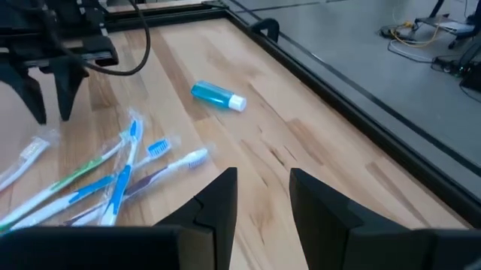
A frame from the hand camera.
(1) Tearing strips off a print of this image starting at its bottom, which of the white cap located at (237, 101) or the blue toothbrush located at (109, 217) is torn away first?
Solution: the blue toothbrush
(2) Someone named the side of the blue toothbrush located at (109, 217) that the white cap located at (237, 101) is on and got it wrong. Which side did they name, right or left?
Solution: left
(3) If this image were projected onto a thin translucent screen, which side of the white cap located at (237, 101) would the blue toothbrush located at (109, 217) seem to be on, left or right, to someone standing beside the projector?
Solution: left
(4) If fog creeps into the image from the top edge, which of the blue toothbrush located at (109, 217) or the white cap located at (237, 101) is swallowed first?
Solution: the white cap
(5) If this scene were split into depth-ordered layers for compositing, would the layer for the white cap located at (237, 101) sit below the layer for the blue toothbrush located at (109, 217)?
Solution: yes
